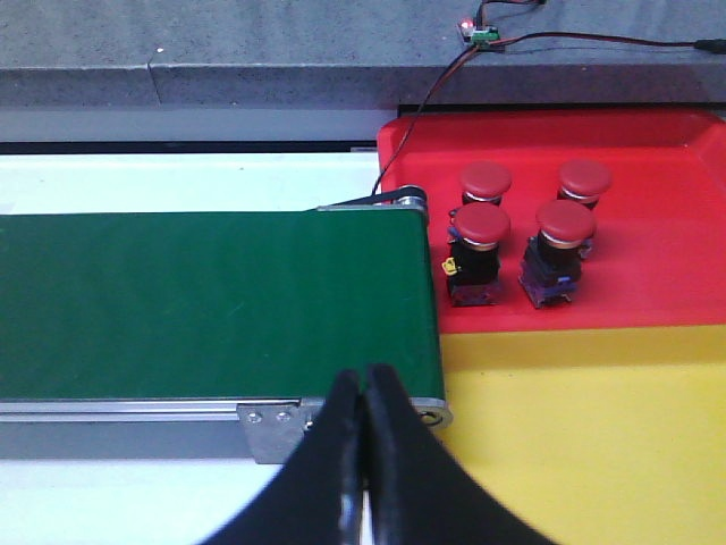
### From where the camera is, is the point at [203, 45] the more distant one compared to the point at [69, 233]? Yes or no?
Yes.

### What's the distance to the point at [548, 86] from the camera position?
About 0.498m.

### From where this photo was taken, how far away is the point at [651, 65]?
About 0.481m.

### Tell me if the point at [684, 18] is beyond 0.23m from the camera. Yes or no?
Yes.

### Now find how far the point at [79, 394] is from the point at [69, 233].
About 0.134m.

